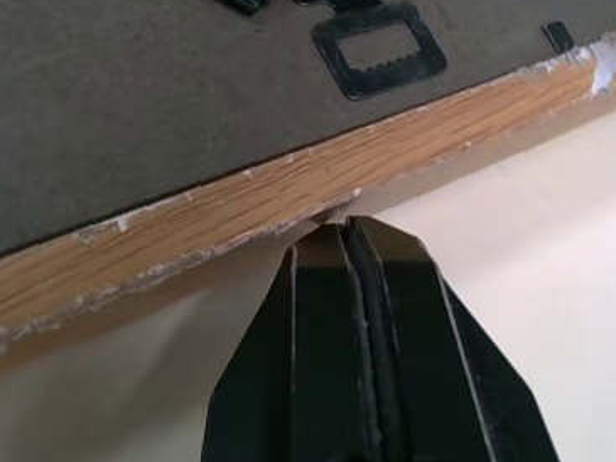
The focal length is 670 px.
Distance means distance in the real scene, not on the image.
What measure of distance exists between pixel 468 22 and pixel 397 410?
7.5 cm

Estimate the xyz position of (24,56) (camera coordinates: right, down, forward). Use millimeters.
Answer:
(-39, -24, 89)

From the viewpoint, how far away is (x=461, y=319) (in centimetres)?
7.2

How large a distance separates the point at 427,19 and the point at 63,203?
0.066 metres

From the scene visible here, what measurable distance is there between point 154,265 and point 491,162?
59 mm

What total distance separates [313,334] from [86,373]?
0.046 m

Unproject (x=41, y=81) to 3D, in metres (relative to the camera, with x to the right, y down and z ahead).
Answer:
(-0.036, -0.020, 0.088)

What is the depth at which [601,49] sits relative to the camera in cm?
11.7

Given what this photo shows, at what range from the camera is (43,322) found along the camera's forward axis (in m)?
0.079

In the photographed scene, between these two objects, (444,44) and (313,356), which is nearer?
(313,356)

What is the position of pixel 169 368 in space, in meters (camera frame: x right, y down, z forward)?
(-0.020, 0.020, 0.098)

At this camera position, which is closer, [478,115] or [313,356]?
[313,356]

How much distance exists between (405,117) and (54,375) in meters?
0.064

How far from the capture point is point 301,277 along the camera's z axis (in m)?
0.073

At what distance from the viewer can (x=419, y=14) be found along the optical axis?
0.361 feet

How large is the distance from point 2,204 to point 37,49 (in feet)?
0.076

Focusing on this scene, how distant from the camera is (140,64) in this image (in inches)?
3.64

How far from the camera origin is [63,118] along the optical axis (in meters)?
0.087

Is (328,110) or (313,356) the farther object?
(328,110)

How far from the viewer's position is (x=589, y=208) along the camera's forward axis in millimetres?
129

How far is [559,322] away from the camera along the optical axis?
0.396ft
